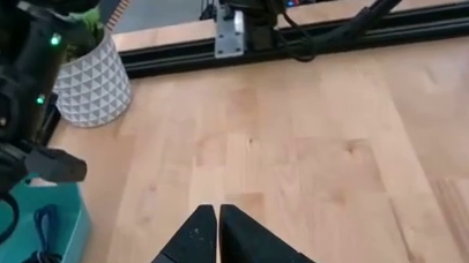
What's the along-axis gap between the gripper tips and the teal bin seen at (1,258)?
12 in
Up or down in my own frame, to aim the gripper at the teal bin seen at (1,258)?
down
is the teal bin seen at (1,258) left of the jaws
yes
